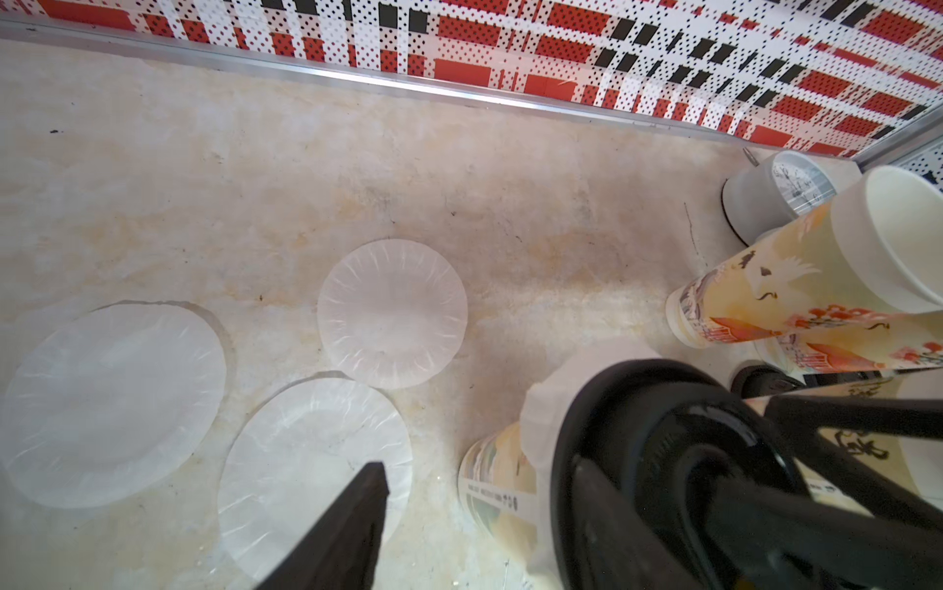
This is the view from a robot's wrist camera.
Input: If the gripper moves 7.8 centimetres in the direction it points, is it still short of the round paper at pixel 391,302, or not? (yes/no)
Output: yes
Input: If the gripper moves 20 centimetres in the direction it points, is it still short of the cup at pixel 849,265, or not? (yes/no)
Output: no
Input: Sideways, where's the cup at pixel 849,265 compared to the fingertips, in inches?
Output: About 8.6 inches right, I think.
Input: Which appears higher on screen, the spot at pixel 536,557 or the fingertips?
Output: The fingertips are higher in the camera image.
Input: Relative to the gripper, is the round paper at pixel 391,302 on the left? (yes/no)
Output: yes
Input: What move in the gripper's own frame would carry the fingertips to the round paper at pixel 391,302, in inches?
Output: Move 2.8 inches left, 1.7 inches down and 7.1 inches forward.
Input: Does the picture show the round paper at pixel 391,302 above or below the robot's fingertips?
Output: In the picture, the round paper at pixel 391,302 is above the robot's fingertips.
